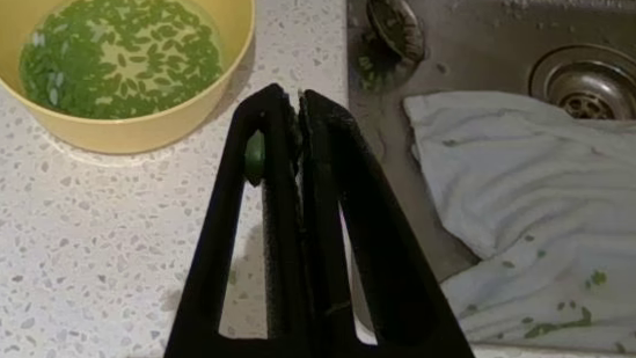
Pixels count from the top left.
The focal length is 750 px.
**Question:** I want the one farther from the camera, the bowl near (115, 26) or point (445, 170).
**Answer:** Point (445, 170).

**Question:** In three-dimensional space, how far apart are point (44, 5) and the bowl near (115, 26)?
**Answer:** 3cm.

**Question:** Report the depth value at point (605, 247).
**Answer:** 46cm.

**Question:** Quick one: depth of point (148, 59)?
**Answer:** 32cm.

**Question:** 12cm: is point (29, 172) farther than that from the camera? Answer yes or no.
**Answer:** Yes.

